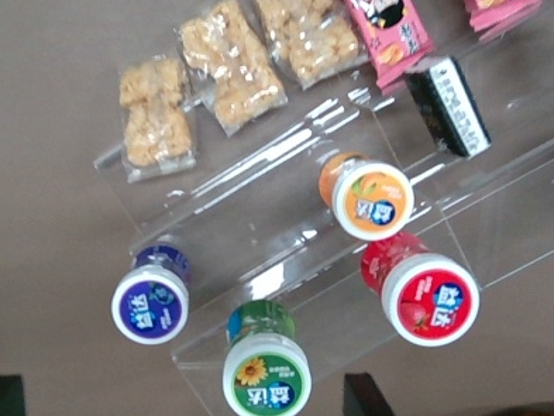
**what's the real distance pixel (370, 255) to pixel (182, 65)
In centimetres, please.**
approx 24.9cm

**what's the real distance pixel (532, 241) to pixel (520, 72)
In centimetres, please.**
approx 17.2cm

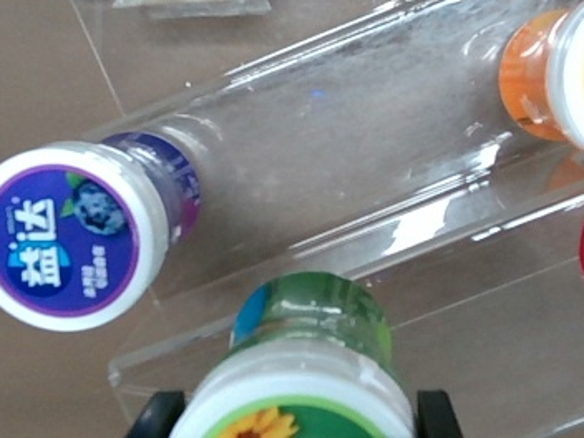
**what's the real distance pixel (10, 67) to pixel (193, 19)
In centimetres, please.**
approx 10.3cm

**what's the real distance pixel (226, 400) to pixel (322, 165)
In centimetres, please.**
approx 23.4cm

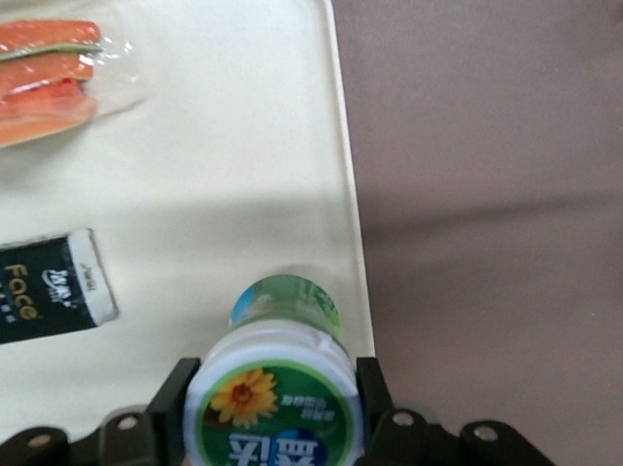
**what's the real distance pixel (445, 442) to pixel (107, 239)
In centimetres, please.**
approx 22.0cm

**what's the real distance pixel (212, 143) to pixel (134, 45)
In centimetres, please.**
approx 6.5cm

